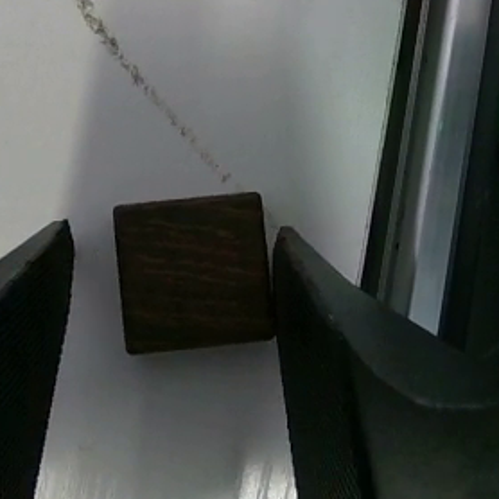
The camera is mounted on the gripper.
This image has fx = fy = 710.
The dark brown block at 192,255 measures 2.9 cm across.
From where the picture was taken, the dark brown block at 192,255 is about 13.8 cm away.
